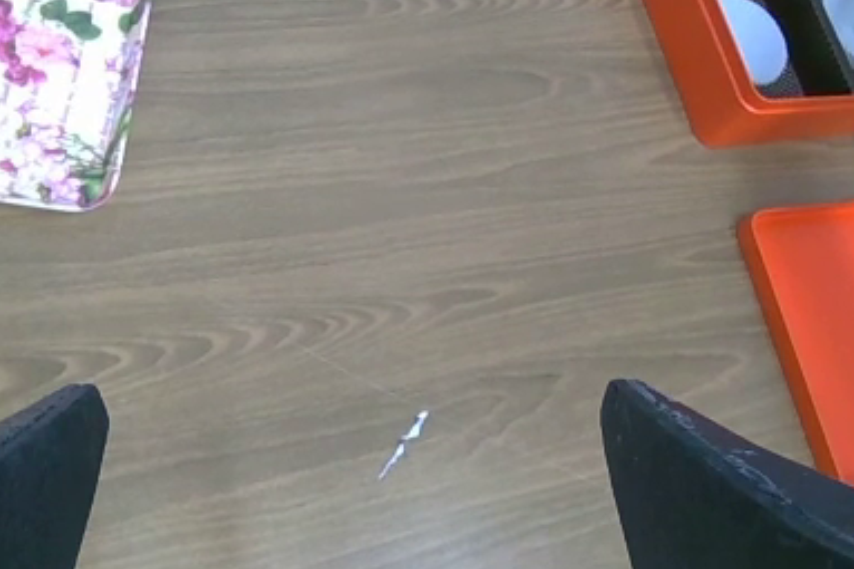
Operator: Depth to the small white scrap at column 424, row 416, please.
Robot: Roughly 489 millimeters.
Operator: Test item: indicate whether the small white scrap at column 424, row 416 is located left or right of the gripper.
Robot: Right.
